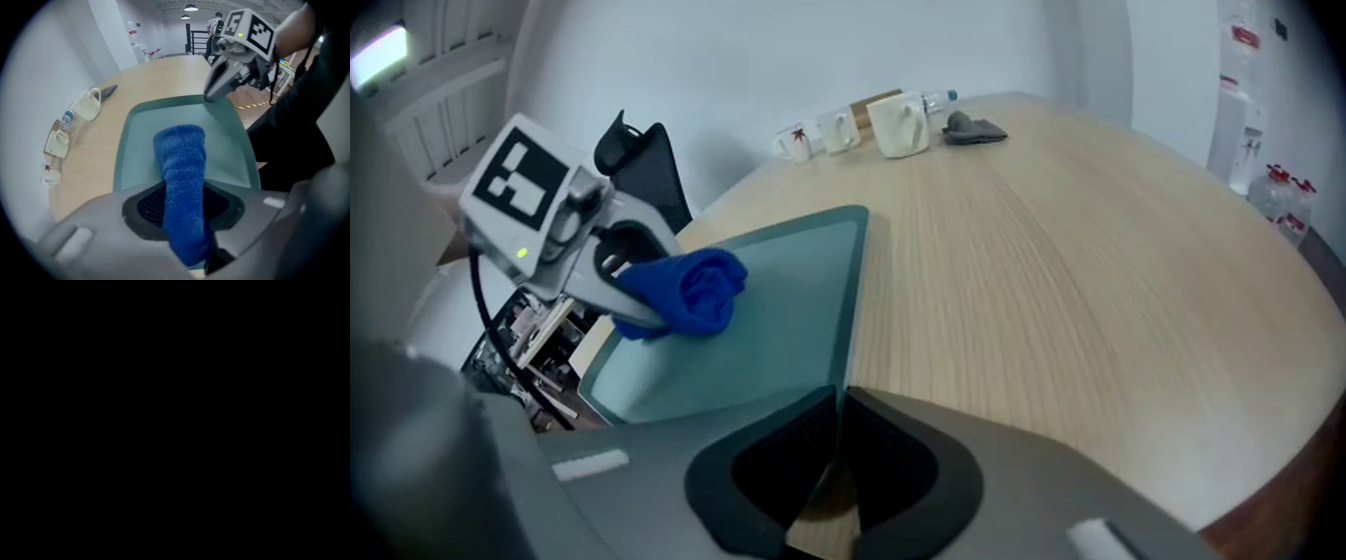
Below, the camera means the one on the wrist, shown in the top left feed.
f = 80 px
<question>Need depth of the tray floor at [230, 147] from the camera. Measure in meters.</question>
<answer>0.125 meters.</answer>
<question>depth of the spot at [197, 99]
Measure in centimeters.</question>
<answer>17.2 centimeters.</answer>
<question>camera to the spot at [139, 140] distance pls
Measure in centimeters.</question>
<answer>14.9 centimeters.</answer>
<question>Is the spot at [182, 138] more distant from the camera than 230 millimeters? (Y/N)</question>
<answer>N.</answer>
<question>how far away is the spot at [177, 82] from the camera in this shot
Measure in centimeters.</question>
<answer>22.4 centimeters.</answer>
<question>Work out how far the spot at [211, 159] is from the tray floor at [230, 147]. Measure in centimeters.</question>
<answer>4.2 centimeters.</answer>
